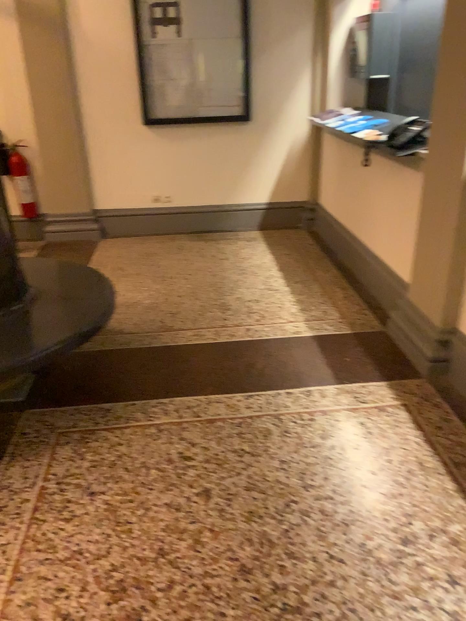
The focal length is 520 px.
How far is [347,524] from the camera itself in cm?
175

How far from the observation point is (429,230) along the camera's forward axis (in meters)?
2.63

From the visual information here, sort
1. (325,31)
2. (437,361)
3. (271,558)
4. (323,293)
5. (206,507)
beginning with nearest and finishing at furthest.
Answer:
(271,558)
(206,507)
(437,361)
(323,293)
(325,31)

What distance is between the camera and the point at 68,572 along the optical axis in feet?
5.31

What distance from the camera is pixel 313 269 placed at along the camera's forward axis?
13.1 feet

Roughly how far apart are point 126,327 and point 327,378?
1277 millimetres

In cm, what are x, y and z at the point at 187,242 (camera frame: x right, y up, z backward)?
(-41, 55, -468)

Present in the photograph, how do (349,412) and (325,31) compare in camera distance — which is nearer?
(349,412)

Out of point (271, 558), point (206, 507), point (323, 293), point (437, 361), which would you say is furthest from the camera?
point (323, 293)

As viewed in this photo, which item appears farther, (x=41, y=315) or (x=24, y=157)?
(x=24, y=157)

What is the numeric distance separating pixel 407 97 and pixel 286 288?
1.70m

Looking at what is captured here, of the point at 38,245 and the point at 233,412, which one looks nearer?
the point at 233,412

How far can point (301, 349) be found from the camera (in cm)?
286

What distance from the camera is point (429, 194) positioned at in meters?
2.60

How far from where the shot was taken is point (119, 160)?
4.74m

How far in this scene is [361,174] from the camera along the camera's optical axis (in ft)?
12.9

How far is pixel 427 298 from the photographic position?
8.88 feet

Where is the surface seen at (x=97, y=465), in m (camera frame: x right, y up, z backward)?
(-0.54, -0.65, -2.05)

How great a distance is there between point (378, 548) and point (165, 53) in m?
4.13

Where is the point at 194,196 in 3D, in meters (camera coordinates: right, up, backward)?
(-0.36, 1.03, -4.94)

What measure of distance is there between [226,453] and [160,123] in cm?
342

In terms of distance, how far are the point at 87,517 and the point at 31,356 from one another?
0.64 m

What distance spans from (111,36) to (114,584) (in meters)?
4.21
